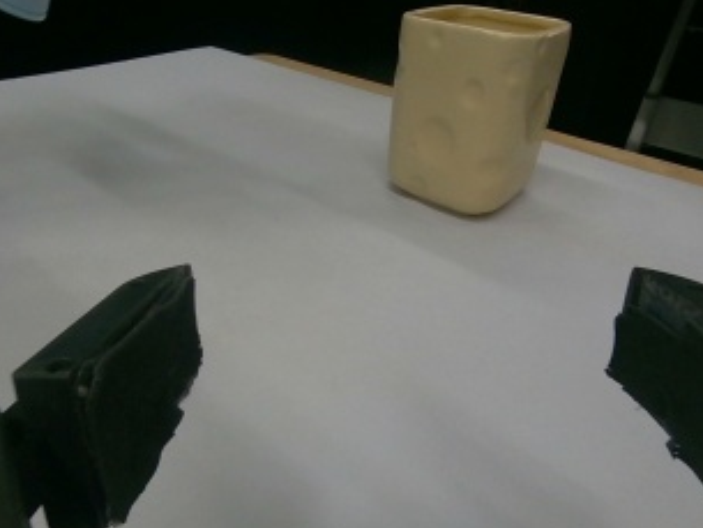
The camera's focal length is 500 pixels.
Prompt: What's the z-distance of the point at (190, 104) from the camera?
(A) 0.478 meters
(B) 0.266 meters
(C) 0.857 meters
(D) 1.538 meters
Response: (A)

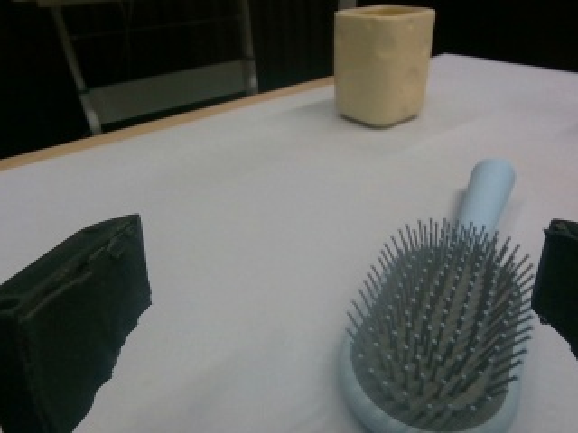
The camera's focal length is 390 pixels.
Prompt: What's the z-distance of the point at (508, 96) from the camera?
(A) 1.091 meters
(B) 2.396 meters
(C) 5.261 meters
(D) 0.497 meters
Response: (D)

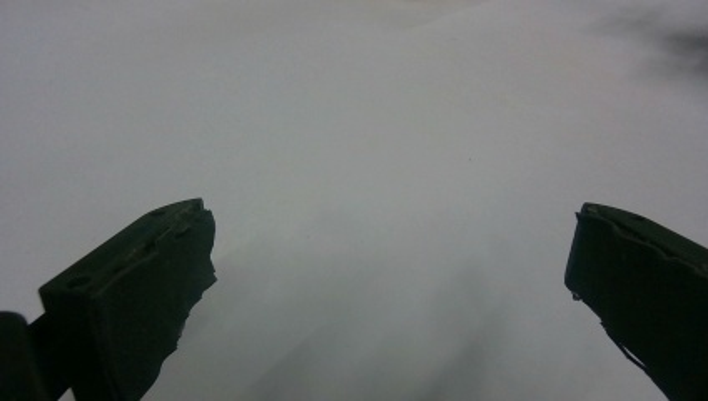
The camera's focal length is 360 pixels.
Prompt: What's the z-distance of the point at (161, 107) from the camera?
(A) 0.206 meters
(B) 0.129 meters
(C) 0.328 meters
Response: (A)

